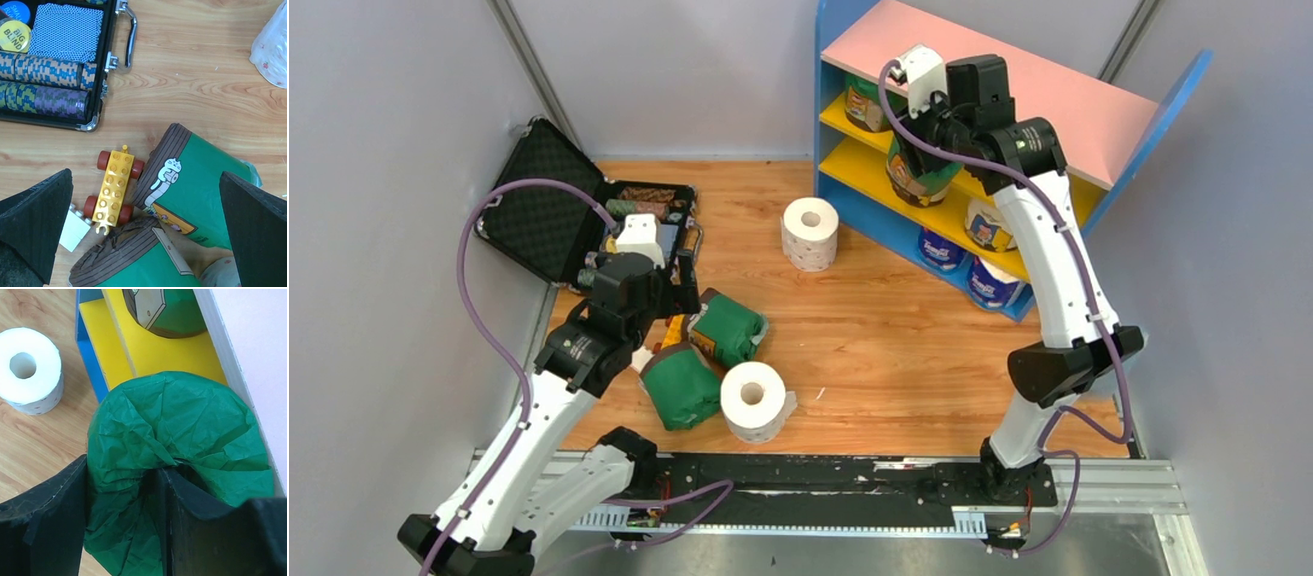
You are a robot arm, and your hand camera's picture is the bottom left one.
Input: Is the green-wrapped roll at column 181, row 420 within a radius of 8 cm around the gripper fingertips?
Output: yep
